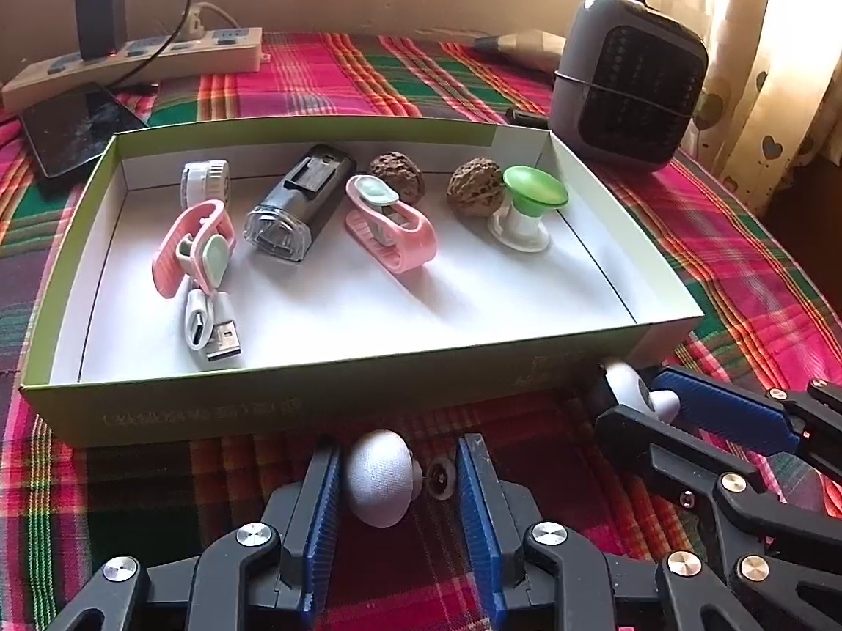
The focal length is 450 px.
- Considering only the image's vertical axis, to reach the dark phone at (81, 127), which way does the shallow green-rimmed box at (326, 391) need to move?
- Up.
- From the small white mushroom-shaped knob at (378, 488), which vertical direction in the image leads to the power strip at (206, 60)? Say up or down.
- Up.
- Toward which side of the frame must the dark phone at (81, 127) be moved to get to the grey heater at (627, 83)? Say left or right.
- Right.
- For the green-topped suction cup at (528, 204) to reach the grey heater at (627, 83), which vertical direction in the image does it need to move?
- Up.
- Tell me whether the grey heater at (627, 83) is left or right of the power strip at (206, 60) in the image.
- Right.
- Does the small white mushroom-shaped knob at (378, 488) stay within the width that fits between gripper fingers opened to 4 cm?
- Yes.
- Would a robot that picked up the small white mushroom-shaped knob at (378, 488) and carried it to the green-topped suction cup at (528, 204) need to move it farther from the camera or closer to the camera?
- Farther.
